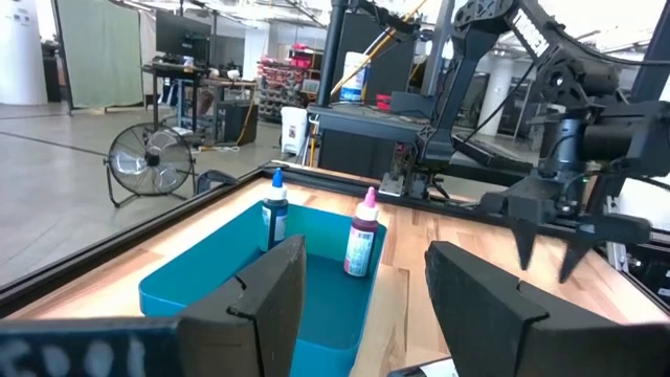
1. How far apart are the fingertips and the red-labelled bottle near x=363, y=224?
It's 30.4 centimeters.
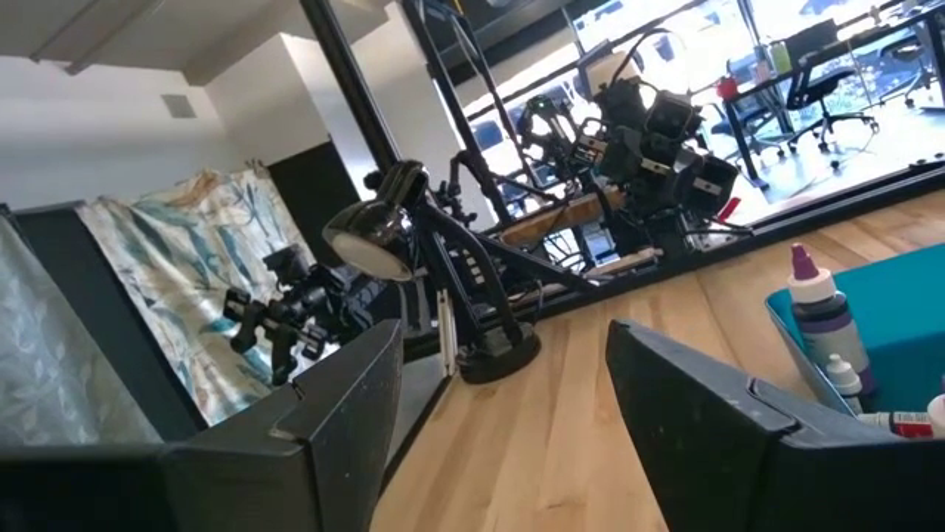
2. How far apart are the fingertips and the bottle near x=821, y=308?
It's 32.8 centimeters.
